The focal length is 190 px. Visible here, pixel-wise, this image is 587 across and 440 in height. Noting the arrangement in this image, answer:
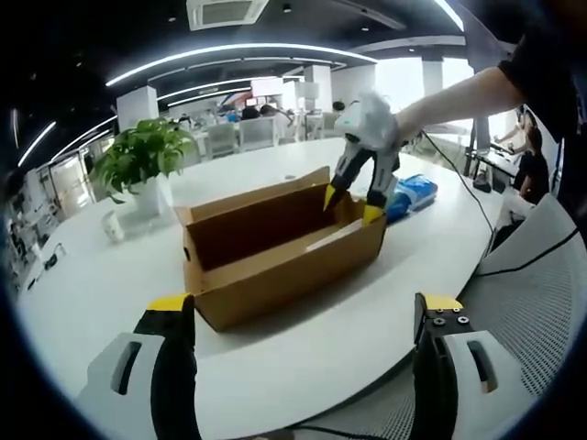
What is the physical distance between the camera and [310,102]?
3.750 m

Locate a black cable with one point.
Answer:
(470, 191)

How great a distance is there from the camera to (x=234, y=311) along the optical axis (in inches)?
8.13

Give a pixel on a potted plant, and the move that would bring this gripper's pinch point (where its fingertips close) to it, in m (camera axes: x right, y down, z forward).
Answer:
[142,160], offset (-0.442, -0.196, 0.270)

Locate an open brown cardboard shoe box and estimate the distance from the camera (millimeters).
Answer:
[276, 247], 361 millimeters

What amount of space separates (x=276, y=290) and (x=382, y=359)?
16.2 cm

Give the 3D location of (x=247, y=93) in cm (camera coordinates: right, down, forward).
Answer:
(-186.1, -409.2, 556.9)

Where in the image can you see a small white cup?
(113, 225)

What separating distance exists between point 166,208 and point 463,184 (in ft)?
3.605

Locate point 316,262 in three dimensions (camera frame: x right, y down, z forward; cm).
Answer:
(1.9, 6.2, 23.7)

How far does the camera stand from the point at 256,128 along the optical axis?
7.070 feet

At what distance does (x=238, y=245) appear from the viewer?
33.7cm

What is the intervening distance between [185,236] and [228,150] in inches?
122.17

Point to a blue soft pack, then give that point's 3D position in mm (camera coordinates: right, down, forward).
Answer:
(412, 192), at (266, -50, 414)

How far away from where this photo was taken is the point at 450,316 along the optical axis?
0.063 metres

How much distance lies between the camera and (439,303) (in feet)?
0.256

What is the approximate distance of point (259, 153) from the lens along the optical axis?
1028 mm

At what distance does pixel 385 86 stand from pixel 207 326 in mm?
6271

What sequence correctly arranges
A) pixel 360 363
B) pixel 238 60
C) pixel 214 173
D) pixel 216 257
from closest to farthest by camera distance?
pixel 360 363 < pixel 216 257 < pixel 214 173 < pixel 238 60

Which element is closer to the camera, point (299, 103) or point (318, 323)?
point (318, 323)

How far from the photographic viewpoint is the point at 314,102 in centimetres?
379.5

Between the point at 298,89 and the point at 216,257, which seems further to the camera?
the point at 298,89
